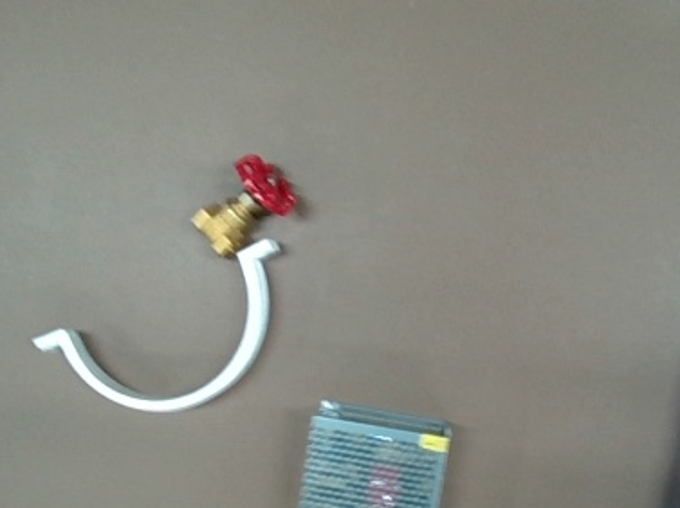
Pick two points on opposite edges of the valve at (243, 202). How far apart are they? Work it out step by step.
Physical span ≈ 7.2 cm
Endpoints: (206, 235), (280, 172)
Span in the image = √((280 − 206)² + (235 − 172)²) = 97 px
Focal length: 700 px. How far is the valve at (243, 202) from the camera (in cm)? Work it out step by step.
Distance from the camera = focal length × physical span ÷ span in the image = 700 × 7.2 ÷ 97 = 52.0 cm
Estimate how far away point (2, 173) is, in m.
0.54
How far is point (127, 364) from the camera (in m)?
0.55
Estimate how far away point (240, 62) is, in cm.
52.6
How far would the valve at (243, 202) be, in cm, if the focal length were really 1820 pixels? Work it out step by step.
Distance from the camera = focal length × physical span ÷ span in the image = 1820 × 7.2 ÷ 97 = 135.1 cm
